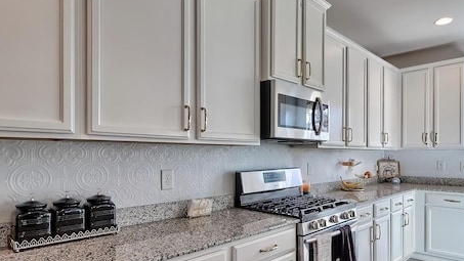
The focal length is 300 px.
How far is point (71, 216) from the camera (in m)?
1.396
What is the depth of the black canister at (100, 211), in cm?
150.1
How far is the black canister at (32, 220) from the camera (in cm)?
129.7
